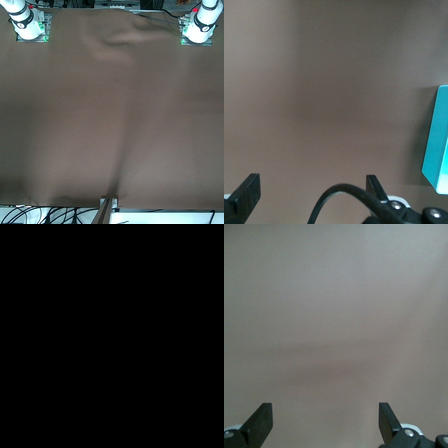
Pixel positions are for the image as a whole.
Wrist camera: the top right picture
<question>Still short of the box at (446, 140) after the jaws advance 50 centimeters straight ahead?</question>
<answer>No</answer>
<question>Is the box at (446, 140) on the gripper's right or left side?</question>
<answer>Right</answer>
